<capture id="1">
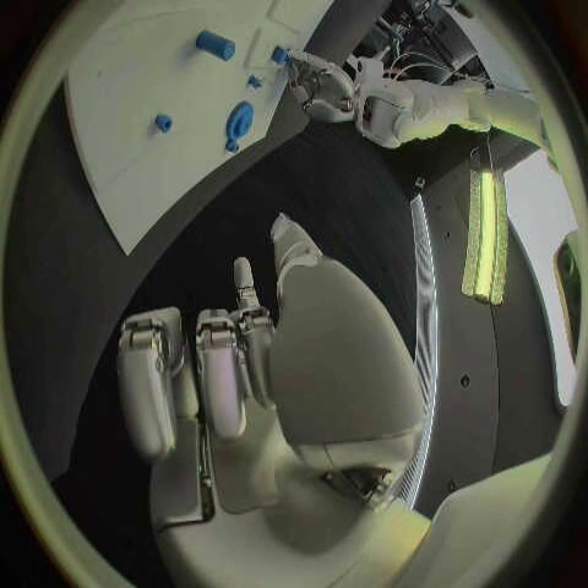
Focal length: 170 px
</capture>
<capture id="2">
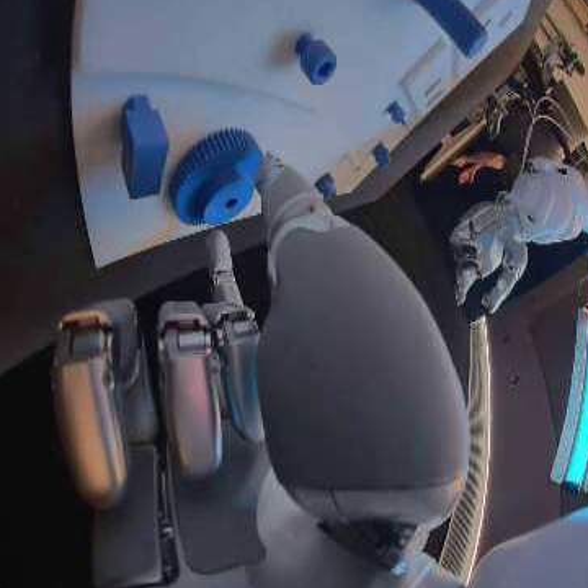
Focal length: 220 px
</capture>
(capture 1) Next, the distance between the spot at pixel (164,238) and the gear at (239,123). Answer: Around 8.6 inches
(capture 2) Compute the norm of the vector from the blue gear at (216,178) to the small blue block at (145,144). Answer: Around 2.1 inches
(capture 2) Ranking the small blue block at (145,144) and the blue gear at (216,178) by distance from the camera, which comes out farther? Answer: The blue gear
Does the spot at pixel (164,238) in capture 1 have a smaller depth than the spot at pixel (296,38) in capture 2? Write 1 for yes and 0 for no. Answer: 0
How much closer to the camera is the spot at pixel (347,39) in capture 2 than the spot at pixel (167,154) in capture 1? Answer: 2.6 inches
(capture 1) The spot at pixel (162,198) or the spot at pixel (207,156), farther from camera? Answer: The spot at pixel (207,156)
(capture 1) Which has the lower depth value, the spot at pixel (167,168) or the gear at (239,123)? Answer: The spot at pixel (167,168)
